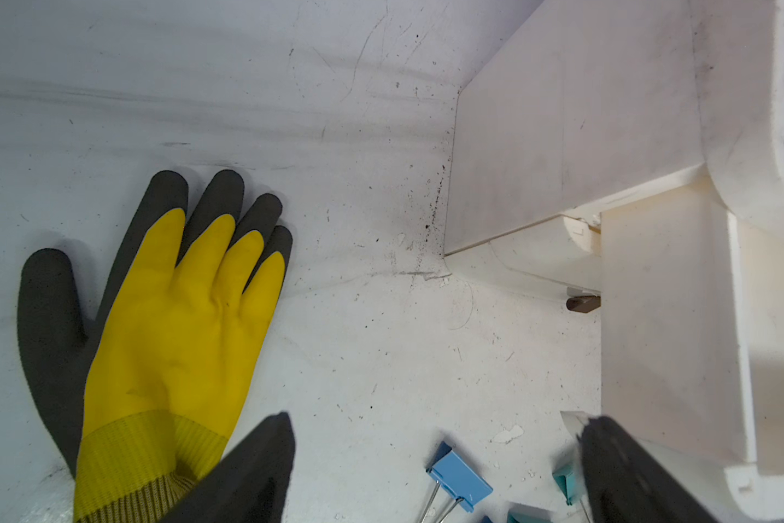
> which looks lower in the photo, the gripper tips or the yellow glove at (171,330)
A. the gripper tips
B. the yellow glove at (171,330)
A
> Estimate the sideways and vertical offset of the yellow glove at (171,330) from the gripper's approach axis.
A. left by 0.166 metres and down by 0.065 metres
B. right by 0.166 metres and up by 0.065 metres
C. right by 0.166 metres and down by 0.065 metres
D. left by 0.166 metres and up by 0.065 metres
A
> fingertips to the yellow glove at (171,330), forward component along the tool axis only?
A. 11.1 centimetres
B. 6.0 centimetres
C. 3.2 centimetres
A
